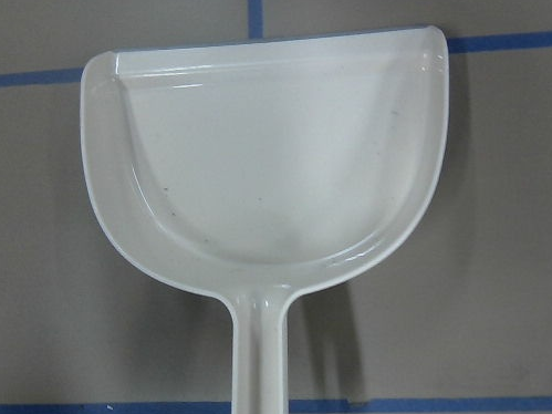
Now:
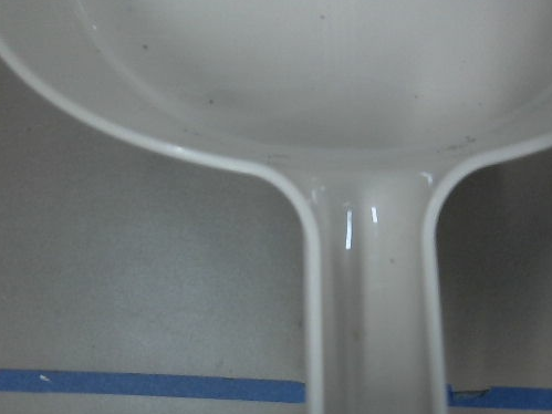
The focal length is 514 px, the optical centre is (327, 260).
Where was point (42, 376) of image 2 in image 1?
[108, 406]
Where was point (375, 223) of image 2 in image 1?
[264, 307]
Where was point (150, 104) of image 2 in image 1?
[165, 250]
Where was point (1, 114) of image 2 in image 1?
[88, 259]
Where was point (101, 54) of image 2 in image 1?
[139, 228]
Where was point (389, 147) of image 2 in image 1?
[293, 263]
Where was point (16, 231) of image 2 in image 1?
[94, 322]
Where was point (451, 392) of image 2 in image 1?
[348, 403]
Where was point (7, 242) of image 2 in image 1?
[89, 328]
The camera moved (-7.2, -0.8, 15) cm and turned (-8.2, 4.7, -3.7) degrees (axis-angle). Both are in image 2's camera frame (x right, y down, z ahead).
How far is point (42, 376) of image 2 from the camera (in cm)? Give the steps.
Same point in image 1: (108, 406)
Lens distortion: small
With the camera's turn undone = (108, 406) rotated by (8.2, -4.7, 3.7) degrees = (57, 317)
Shift in y = 317 - 376 = -59 px
Pixels from centre = 317 - 260 = 57 px
Depth = (focal length * move down - pixels from centre * move ahead) / shift = (514 * (-0.8) - 57 * 15) / (-59) = (-411.2 - 855) / (-59) = -1266.2 / (-59) = 21.5 cm
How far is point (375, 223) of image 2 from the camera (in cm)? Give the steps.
Same point in image 1: (264, 307)
Lens distortion: small
With the camera's turn undone = (264, 307) rotated by (8.2, -4.7, 3.7) degrees = (220, 228)
Shift in x = 220 - 375 = -155 px
Pixels from centre = 220 - 327 = -107 px
Depth = (focal length * move right - pixels from centre * move ahead) / shift = (514 * (-7.2) - (-107) * 15) / (-155) = (-3700.8 - (-1605)) / (-155) = -2095.8 / (-155) = 13.5 cm
